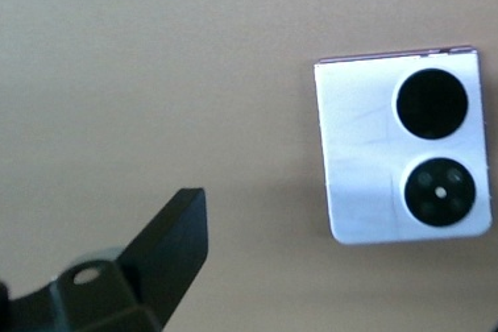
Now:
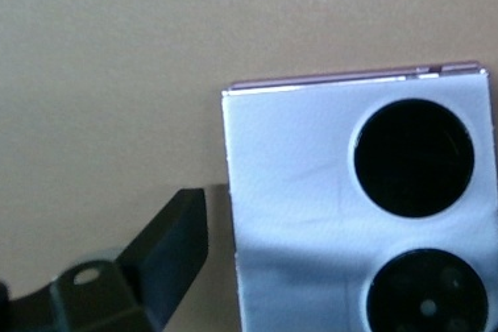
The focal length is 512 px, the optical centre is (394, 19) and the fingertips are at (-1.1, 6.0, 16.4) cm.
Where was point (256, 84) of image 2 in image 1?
[334, 60]
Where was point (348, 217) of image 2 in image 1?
[392, 139]
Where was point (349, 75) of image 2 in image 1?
[392, 54]
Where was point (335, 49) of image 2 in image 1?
[380, 37]
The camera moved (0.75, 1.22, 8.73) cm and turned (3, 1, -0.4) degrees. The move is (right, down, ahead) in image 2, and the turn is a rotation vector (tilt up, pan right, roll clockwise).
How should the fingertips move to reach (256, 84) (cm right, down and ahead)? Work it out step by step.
Same point in image 1: (334, 60)
Lens distortion: small
Without the rotation = (334, 60) rotated by (-3, -1, 0.4) degrees = (324, 87)
Disparity in x = 324 - 256 = 68 px
Pixels from centre = 324 - 394 = -70 px
Depth = (focal length * move right - pixels from centre * move ahead) / disparity = (512 * 0.75 - (-70) * 8.73) / 68 = (384 - (-611.1)) / 68 = 995.1 / 68 = 14.6 cm
Right of the camera = (x - centre x) * depth / focal length = (256 - 394) * 14.6 / 512 = -3.9 cm
Down from the camera = (y - centre y) * depth / focal length = (84 - 19) * 14.6 / 512 = 1.9 cm
From the fingertips = (right, down, depth) - fingertips = (-3.9, 1.9, 14.6) - (-1.1, 6.0, 16.4) = (-2.8, -4.1, -1.8) cm
Would closing now pinch that exact spot? no
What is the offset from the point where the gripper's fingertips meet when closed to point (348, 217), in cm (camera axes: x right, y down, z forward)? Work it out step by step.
Same point in image 1: (392, 139)
Lens distortion: small
Without the rotation = (392, 139) rotated by (-3, -1, 0.4) degrees = (382, 168)
Disparity in y = 168 - 217 = -49 px
Pixels from centre = 168 - 19 = 149 px
Depth = (focal length * move down - pixels from centre * move ahead) / disparity = (512 * 1.22 - 149 * 8.73) / (-49) = (624.64 - 1300.77) / (-49) = -676.13 / (-49) = 13.8 cm
Right of the camera = (x - centre x) * depth / focal length = (348 - 394) * 13.8 / 512 = -1.2 cm
Down from the camera = (y - centre y) * depth / focal length = (217 - 19) * 13.8 / 512 = 5.3 cm
From the fingertips = (right, down, depth) - fingertips = (-1.2, 5.3, 13.8) - (-1.1, 6.0, 16.4) = (-0.1, -0.7, -2.6) cm
Would closing now pinch that exact spot? yes
